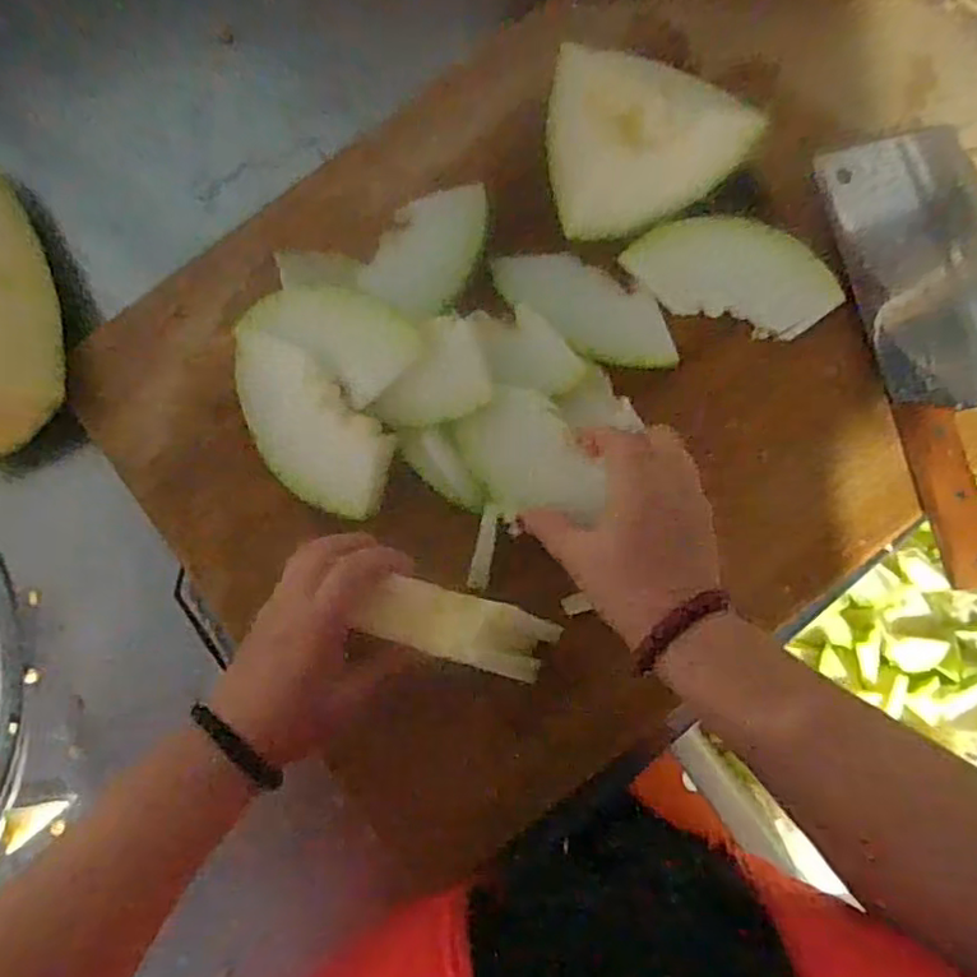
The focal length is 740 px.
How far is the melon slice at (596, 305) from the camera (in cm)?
48.1
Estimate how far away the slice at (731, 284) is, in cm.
48.5
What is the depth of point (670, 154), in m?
0.427
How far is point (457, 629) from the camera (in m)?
0.396
